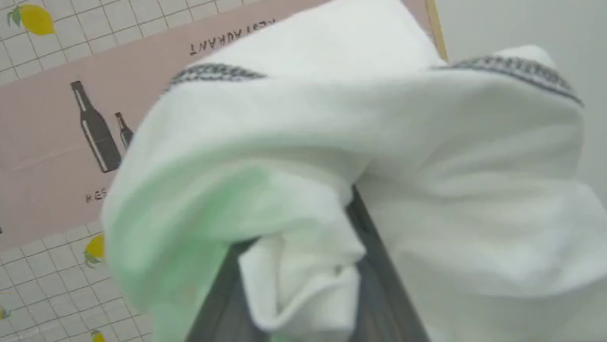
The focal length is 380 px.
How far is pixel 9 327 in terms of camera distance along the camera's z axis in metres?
0.62

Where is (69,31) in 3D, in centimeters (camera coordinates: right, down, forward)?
(-34.9, -20.8, 53.5)

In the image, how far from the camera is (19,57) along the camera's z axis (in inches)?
20.90

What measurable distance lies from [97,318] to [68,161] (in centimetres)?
27.3

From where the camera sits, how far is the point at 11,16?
1.686ft

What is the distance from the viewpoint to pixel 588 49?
3.170ft

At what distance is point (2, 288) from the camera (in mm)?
600

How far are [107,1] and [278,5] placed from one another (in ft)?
0.93

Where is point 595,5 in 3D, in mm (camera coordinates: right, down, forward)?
(739, -419, 932)

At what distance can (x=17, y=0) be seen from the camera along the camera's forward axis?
1.672 ft

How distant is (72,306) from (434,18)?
2.699 feet

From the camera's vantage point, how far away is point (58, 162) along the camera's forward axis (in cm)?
56.5

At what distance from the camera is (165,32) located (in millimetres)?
559

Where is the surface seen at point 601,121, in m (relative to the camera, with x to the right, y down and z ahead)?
(0.819, -0.136, 1.039)

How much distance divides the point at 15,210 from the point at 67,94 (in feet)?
0.66

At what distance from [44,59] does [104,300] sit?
0.40m

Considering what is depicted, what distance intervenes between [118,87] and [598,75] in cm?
115.7

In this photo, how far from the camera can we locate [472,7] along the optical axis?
2.493 feet
